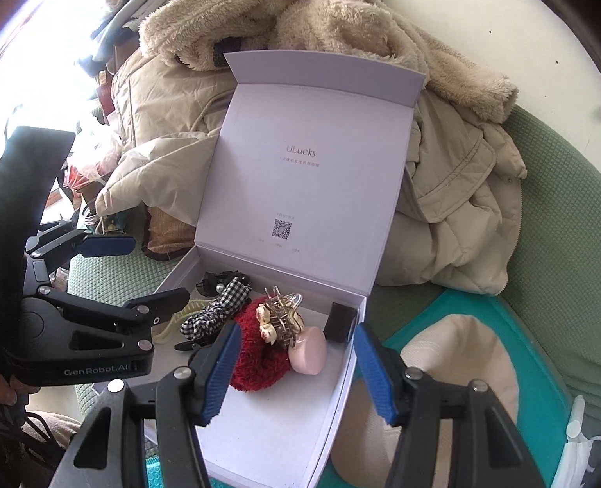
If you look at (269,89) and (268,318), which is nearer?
(268,318)

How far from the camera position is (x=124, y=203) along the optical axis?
248 millimetres

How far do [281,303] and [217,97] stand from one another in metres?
0.28

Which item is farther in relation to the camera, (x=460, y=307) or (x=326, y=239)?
(x=460, y=307)

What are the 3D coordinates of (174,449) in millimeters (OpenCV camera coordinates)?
(-32, 52, 37)

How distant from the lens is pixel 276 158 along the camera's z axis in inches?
10.20

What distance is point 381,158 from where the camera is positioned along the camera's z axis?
236 mm

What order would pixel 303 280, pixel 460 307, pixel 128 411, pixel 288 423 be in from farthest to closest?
pixel 460 307 → pixel 303 280 → pixel 288 423 → pixel 128 411

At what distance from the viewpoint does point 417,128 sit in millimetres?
286

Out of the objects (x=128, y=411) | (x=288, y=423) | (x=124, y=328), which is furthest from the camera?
(x=288, y=423)

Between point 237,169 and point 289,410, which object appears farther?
point 237,169

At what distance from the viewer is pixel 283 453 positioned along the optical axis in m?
0.17

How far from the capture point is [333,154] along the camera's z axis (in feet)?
0.81

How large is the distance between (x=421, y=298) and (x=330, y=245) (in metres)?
0.18

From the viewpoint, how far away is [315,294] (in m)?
0.27

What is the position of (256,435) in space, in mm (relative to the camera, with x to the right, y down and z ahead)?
(-43, 186, 177)

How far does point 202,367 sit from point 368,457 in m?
0.18

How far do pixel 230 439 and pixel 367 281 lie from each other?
22.1 cm

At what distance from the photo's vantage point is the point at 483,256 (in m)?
0.30

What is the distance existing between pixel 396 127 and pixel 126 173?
0.33m

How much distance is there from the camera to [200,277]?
1.027 ft

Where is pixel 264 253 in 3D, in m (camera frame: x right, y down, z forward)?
(-0.040, 0.010, 0.270)

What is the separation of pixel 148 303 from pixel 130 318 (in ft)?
0.07
